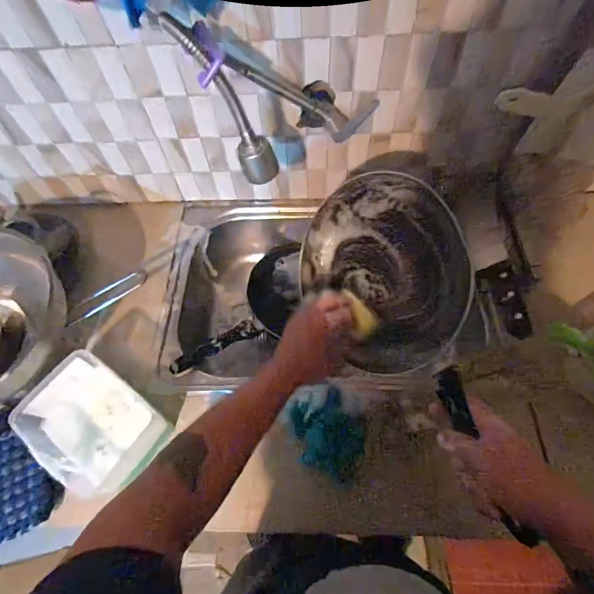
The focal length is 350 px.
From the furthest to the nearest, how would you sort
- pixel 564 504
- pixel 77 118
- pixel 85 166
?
pixel 85 166 → pixel 77 118 → pixel 564 504

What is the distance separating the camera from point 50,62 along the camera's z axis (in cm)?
53.4

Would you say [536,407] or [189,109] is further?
[189,109]

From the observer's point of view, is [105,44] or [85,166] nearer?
[105,44]

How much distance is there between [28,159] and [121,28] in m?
0.334

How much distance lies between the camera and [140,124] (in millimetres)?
621

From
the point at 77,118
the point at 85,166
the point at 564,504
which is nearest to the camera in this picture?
the point at 564,504

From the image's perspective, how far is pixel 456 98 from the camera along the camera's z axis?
561 mm

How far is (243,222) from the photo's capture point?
844mm

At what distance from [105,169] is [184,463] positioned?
24.06 inches

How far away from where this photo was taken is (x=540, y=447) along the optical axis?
510 millimetres

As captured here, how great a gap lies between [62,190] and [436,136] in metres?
0.736

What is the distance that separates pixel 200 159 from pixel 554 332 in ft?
2.174

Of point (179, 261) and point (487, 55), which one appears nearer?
point (487, 55)

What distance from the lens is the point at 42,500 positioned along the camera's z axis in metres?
0.506

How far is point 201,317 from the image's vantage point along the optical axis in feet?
2.416

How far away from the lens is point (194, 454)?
315mm

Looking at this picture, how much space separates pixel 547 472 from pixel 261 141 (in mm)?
598

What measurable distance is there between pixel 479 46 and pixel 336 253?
35.8cm

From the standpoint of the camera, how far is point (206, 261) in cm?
77.4

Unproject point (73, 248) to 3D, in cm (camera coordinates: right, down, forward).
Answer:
(-42.6, -9.2, 67.8)

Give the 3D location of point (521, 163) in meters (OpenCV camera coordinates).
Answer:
(0.381, -0.227, 0.600)

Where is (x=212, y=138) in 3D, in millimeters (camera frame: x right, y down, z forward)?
(-153, -286, 641)
